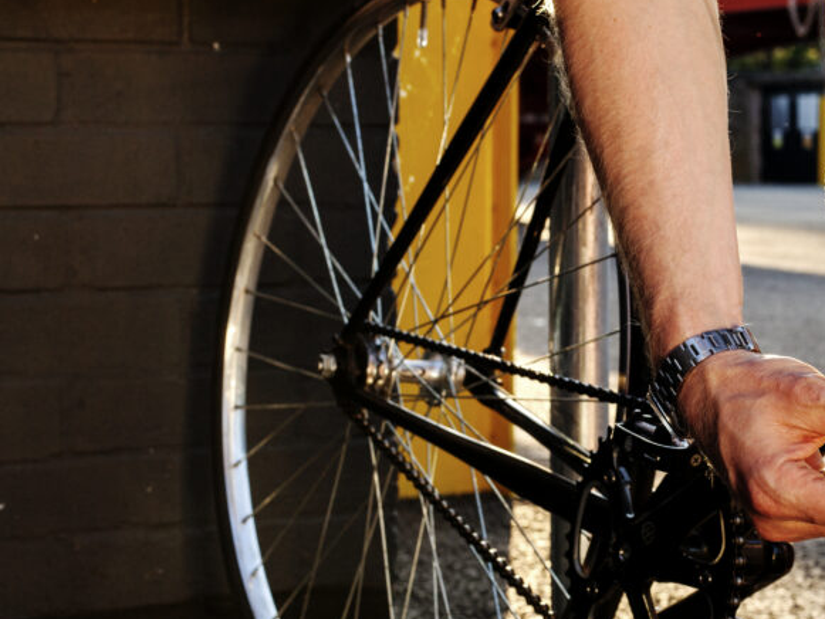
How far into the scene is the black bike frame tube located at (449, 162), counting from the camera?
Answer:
6.6 feet
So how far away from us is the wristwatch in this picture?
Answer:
4.9 feet
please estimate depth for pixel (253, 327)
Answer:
7.9 feet
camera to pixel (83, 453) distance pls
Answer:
7.7 feet
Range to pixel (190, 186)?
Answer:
7.8 feet
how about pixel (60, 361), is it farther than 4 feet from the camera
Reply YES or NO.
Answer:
YES
